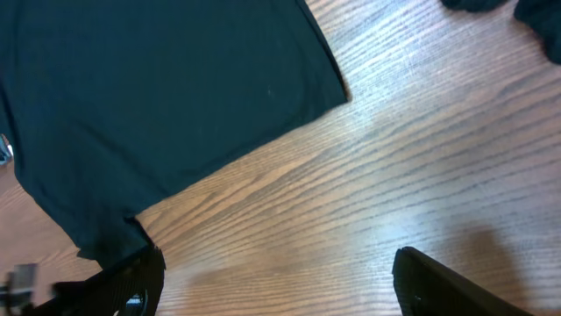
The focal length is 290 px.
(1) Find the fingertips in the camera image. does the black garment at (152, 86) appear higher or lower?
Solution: Higher.
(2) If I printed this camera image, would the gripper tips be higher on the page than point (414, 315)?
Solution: Yes.
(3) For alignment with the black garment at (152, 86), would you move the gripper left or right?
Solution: Left.
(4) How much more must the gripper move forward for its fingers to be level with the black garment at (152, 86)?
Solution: 0.285 m.
